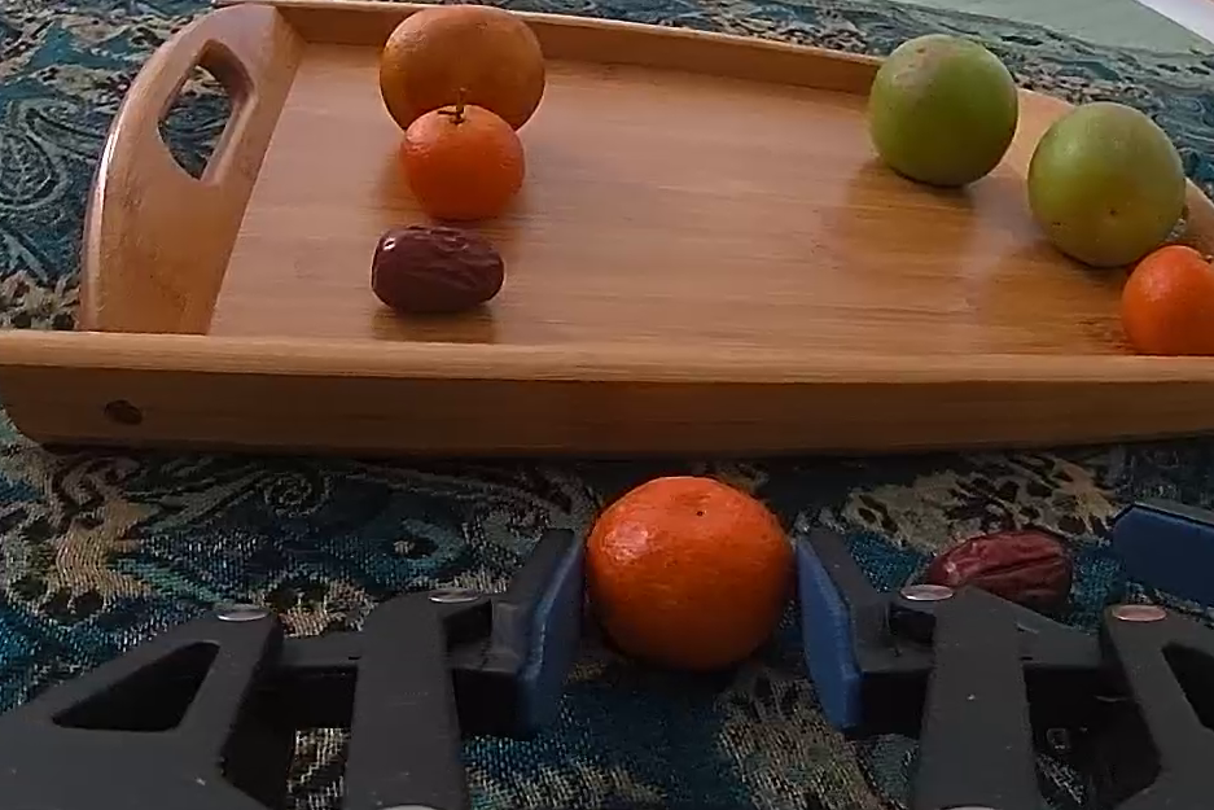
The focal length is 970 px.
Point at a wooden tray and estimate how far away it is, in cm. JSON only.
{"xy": [676, 388], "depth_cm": 19.3}
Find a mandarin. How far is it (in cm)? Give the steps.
Pixel: (687, 592)
Endpoints: (689, 476), (689, 670)
Apparent size = 670 - 476 = 194 px
Real size ≈ 3.1 cm
Depth = focal length · real size / apparent size = 970 · 3.1 / 194 = 15.5 cm
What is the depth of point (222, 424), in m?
0.172
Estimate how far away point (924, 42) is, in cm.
34.6
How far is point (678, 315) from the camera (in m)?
0.250
